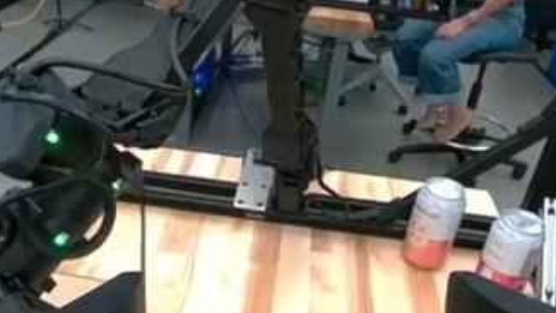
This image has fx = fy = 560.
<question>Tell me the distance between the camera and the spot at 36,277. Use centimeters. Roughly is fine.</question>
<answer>about 40 centimeters</answer>
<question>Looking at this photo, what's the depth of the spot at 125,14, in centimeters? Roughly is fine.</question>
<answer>about 441 centimeters</answer>
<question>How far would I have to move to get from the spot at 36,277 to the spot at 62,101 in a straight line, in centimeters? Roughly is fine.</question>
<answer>about 14 centimeters</answer>
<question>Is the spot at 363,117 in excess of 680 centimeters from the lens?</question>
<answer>no</answer>
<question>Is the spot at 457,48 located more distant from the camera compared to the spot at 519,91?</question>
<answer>no</answer>
